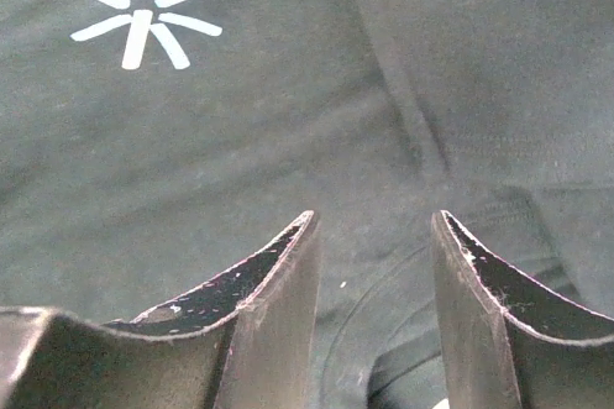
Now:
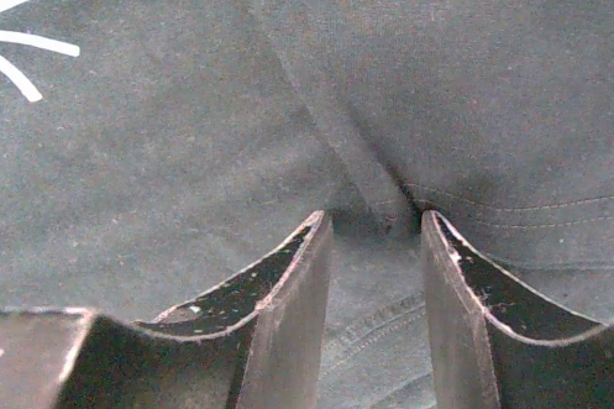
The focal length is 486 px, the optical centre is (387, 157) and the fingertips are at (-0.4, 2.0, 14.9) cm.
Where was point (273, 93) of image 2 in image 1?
[352, 62]
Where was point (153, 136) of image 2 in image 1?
[262, 95]
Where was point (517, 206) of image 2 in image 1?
[523, 137]
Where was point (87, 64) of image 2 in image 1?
[222, 42]
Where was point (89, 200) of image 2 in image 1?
[211, 143]
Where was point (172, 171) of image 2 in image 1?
[275, 119]
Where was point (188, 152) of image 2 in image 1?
[287, 106]
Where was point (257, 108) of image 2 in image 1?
[339, 73]
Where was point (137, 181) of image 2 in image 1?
[248, 127]
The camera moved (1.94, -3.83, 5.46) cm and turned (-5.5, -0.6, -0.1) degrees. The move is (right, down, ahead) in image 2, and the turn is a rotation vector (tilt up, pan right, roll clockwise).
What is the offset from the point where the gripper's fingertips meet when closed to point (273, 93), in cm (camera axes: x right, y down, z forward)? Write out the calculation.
Match in image 1: (352, 62)
Lens distortion: small
With the camera's turn undone = (352, 62) rotated by (5.5, 0.6, 0.1) degrees = (357, 13)
Disparity in x = 357 - 273 = 84 px
Pixels from centre = 357 - 387 = -30 px
Depth = (focal length * move right - pixels from centre * move ahead) / disparity = (486 * 1.94 - (-30) * 5.46) / 84 = (942.84 - (-163.8)) / 84 = 1106.64 / 84 = 13.2 cm
Right of the camera = (x - centre x) * depth / focal length = (273 - 387) * 13.2 / 486 = -3.1 cm
Down from the camera = (y - centre y) * depth / focal length = (93 - 157) * 13.2 / 486 = -1.7 cm
From the fingertips = (right, down, depth) - fingertips = (-3.1, -1.7, 13.2) - (-0.4, 2.0, 14.9) = (-2.7, -3.7, -1.7) cm
Between the fingers? no
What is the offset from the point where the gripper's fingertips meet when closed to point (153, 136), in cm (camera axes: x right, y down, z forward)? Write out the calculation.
Match in image 1: (262, 95)
Lens distortion: small
With the camera's turn undone = (262, 95) rotated by (5.5, 0.6, 0.1) degrees = (265, 47)
Disparity in x = 265 - 153 = 112 px
Pixels from centre = 265 - 387 = -122 px
Depth = (focal length * move right - pixels from centre * move ahead) / disparity = (486 * 1.94 - (-122) * 5.46) / 112 = (942.84 - (-666.12)) / 112 = 1608.96 / 112 = 14.4 cm
Right of the camera = (x - centre x) * depth / focal length = (153 - 387) * 14.4 / 486 = -6.9 cm
Down from the camera = (y - centre y) * depth / focal length = (136 - 157) * 14.4 / 486 = -0.6 cm
From the fingertips = (right, down, depth) - fingertips = (-6.9, -0.6, 14.4) - (-0.4, 2.0, 14.9) = (-6.5, -2.6, -0.5) cm
Between the fingers? no
